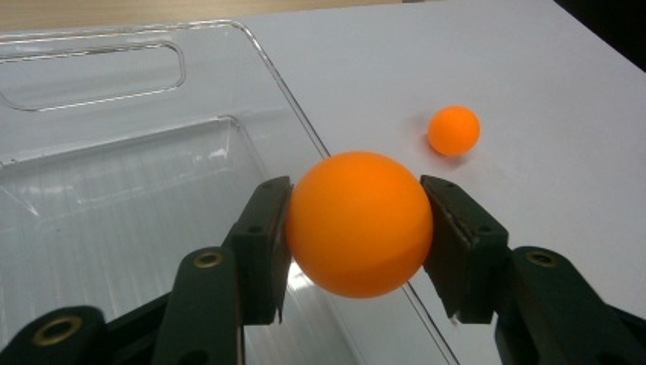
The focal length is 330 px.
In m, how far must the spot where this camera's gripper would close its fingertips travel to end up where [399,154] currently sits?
0.17

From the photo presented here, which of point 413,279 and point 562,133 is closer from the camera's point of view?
point 413,279

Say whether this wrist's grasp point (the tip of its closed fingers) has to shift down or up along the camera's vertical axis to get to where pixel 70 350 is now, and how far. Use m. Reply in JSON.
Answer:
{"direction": "down", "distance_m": 0.017}

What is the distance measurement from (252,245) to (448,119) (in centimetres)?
22.5

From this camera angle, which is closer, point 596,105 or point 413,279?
point 413,279

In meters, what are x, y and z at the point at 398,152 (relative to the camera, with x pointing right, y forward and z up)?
(0.061, 0.269, 0.024)

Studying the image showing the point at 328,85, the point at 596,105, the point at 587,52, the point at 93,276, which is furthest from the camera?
the point at 587,52

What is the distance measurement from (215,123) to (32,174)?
11.0 cm

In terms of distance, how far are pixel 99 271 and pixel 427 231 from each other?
0.576 feet

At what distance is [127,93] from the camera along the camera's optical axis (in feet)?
0.79

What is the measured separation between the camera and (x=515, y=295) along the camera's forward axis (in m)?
0.06

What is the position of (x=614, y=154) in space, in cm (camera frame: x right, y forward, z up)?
(30.3, 34.1, 3.0)

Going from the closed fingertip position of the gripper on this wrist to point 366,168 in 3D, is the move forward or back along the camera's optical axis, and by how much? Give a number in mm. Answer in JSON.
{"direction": "back", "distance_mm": 40}

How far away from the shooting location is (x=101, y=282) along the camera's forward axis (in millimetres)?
170

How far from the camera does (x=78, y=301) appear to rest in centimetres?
16.3

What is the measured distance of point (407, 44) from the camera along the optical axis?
35.7cm

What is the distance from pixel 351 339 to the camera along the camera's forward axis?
18.3 cm

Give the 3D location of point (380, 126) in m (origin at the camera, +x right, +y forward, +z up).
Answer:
(0.048, 0.281, 0.047)

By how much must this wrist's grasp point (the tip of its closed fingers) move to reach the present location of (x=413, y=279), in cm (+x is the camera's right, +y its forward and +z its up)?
(4.8, 9.9, -5.5)

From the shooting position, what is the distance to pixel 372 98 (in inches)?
11.74

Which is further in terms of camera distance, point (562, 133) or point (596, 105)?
point (596, 105)

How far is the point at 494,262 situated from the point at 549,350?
1.9cm

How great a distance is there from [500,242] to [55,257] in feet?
0.68

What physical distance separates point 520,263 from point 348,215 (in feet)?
0.11

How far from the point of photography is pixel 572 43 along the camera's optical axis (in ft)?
1.52

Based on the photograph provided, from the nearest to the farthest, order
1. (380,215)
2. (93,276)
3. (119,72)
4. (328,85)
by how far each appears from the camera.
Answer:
(380,215) → (93,276) → (119,72) → (328,85)

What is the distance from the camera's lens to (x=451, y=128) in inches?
9.98
